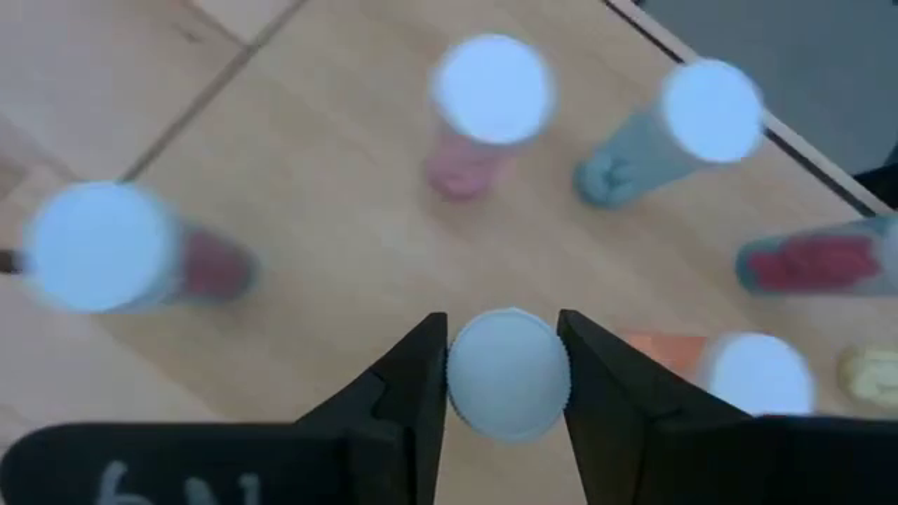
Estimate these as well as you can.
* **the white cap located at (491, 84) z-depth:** 4.1 in.
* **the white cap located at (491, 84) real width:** 1.1 in.
